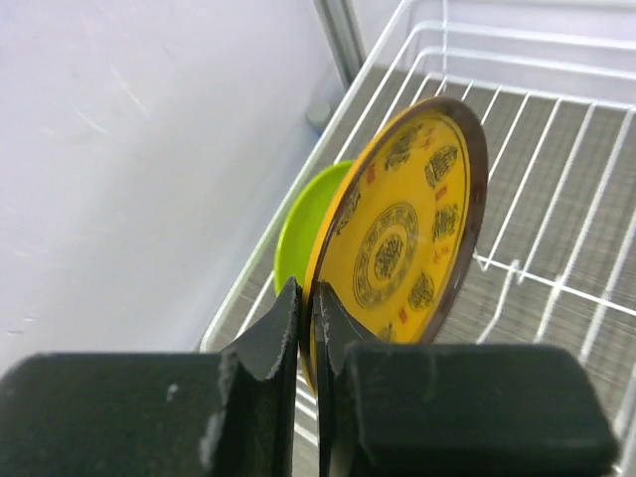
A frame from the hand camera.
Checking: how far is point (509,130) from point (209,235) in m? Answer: 0.335
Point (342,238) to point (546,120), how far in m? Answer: 0.342
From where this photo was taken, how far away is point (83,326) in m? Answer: 0.336
